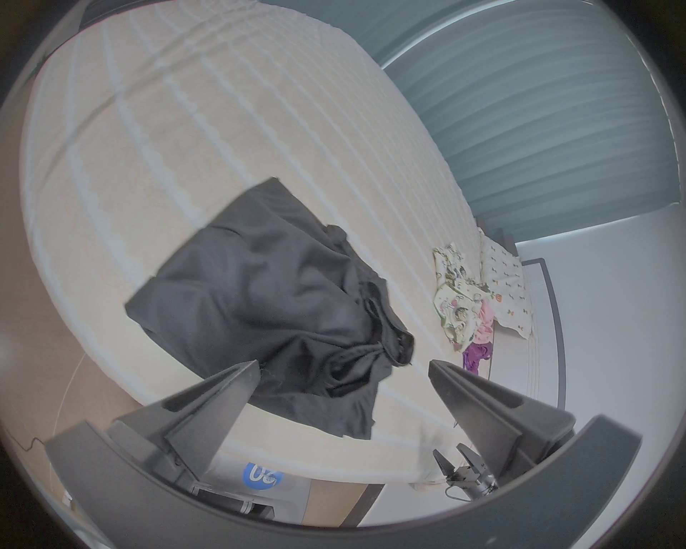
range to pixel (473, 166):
110.9 cm
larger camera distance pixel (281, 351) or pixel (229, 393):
pixel (281, 351)
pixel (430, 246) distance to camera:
47.5 cm
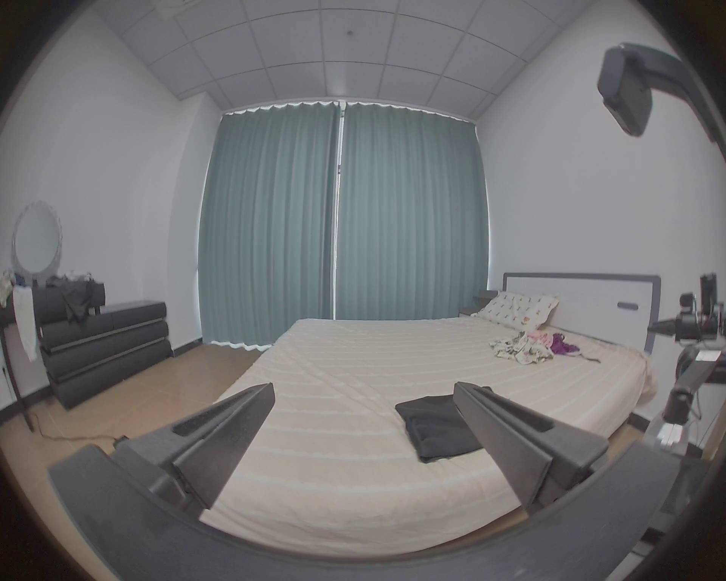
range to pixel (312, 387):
60.5 cm
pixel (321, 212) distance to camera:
189.1 cm
